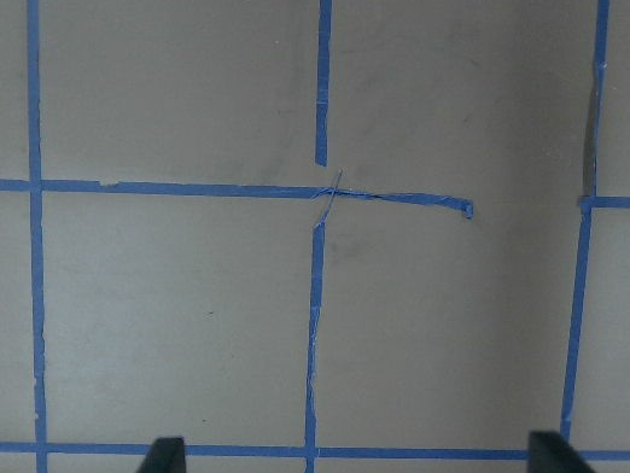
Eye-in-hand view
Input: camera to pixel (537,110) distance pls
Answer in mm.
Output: 488 mm.
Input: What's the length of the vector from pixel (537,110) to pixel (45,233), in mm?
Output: 440 mm.
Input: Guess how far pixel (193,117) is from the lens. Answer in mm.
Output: 478 mm.
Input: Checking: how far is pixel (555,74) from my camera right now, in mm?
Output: 485 mm.
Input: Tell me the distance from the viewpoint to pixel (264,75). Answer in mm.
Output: 476 mm.
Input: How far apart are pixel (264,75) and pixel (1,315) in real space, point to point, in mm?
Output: 312 mm.
